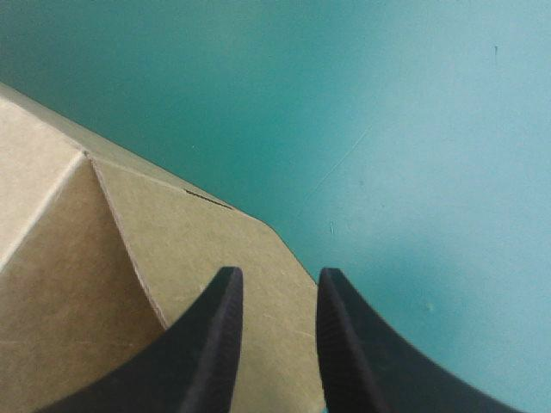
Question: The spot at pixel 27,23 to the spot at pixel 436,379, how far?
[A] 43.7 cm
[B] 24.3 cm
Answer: A

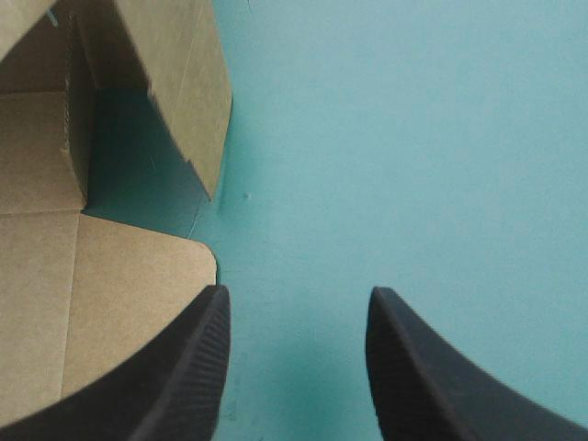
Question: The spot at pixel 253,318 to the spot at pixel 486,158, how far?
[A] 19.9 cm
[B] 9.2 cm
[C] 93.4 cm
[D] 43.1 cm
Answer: A

